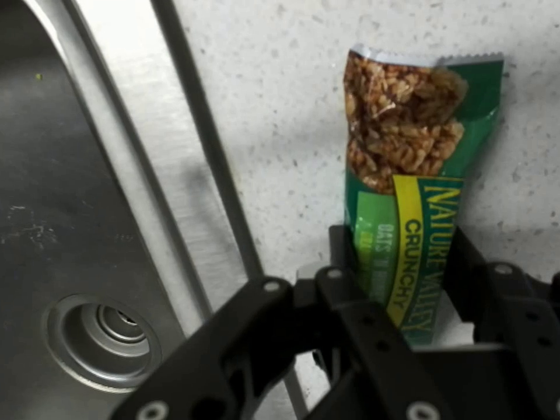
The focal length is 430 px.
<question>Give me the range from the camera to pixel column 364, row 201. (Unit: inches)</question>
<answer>Around 5.4 in.</answer>
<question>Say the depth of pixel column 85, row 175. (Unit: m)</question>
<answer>Around 0.339 m.</answer>
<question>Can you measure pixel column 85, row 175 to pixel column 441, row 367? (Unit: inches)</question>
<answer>Around 12.4 in.</answer>
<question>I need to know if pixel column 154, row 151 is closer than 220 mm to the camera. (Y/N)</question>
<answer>Y.</answer>
